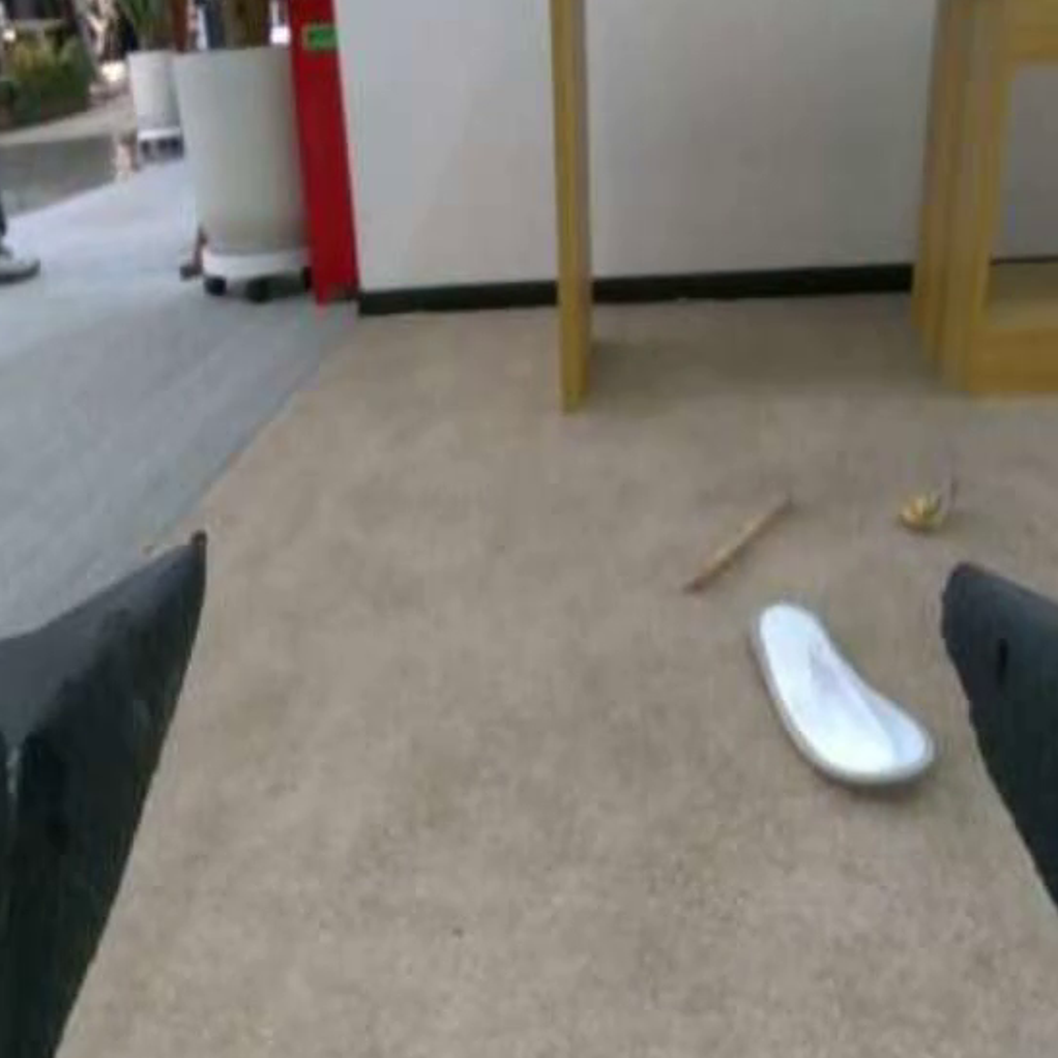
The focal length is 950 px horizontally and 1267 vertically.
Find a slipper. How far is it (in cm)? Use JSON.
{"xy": [850, 730], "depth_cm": 84.1}
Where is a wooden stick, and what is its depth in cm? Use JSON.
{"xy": [753, 530], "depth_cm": 119.6}
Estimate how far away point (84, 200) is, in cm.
430.2
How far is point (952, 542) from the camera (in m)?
1.154
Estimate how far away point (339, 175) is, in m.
2.265
